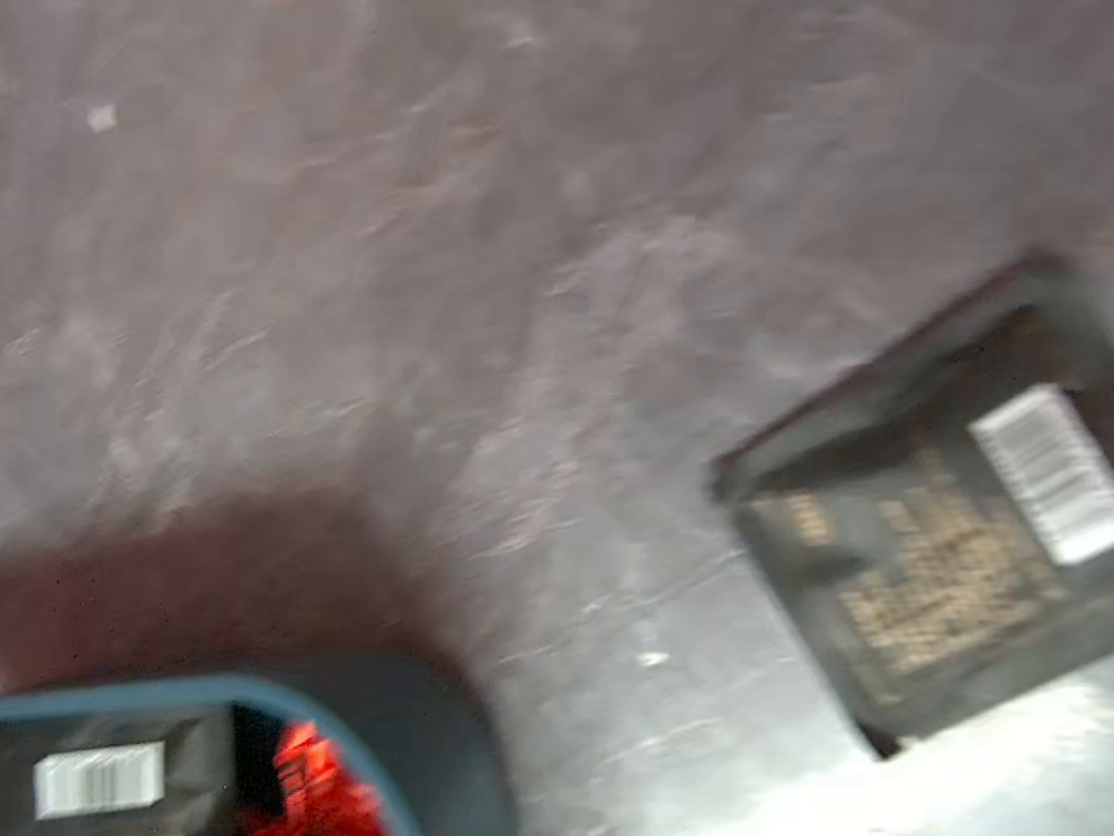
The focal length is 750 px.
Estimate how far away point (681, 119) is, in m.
0.191
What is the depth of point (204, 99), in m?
0.246
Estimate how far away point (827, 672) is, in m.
0.197
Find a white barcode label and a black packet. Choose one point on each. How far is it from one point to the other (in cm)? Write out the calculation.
White barcode label: pixel (1059, 478), depth ≈ 16.8 cm
Black packet: pixel (978, 519), depth ≈ 17.5 cm
Difference in the image plane ≈ 1.6 cm
Depth difference = 17.5 - 16.8 = 0.7 cm
Straight-line distance = sqrt(difference in the image plane^2 + depth difference^2) = sqrt(1.6^2 + 0.7^2) = 1.7 cm
